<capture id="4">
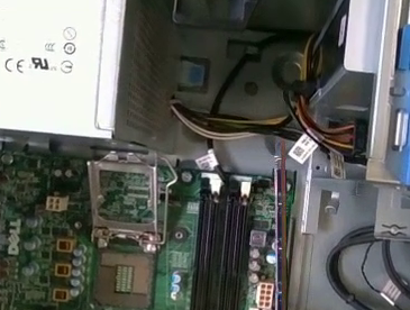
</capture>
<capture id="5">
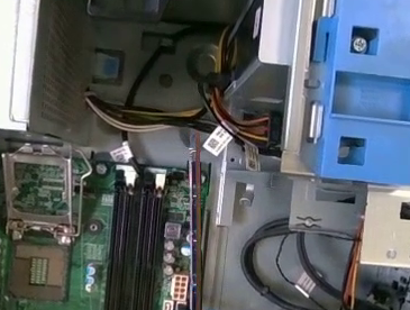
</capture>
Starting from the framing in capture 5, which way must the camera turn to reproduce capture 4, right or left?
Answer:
Left.
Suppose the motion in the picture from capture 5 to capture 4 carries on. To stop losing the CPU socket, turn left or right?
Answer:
Right.
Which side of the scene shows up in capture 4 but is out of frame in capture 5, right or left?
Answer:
Left.
